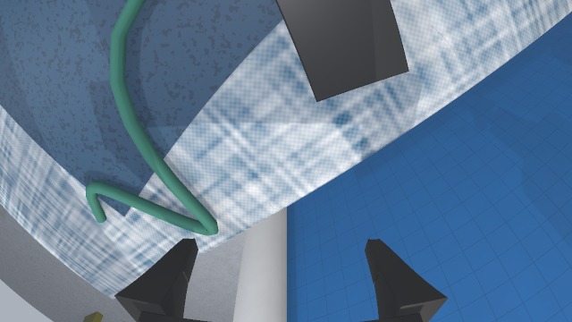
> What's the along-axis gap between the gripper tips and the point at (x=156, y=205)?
~0.009 metres
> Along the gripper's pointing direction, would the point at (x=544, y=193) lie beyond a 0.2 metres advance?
no
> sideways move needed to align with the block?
0.020 metres to the right
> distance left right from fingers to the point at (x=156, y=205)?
0.065 metres to the left
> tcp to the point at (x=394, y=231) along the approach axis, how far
~0.179 metres
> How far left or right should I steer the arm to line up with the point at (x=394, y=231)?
0.168 metres to the right
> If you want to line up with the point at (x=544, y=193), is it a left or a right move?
right
